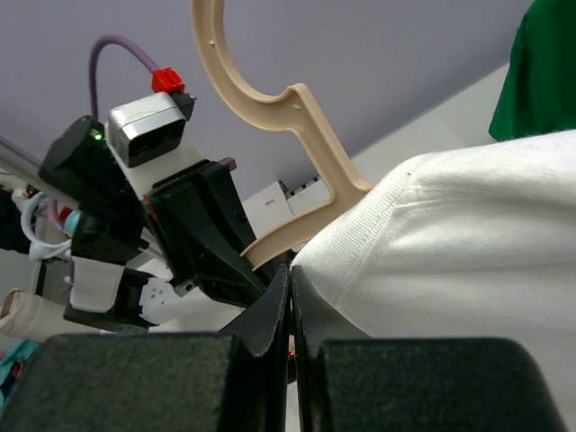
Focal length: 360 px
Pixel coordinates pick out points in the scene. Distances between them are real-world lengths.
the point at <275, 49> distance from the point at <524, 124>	39 cm
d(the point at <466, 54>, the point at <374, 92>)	20 cm
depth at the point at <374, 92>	69 cm
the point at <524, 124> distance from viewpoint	48 cm
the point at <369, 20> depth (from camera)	59 cm
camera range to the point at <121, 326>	47 cm
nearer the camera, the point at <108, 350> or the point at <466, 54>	The point at <108, 350>
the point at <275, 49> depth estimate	58 cm
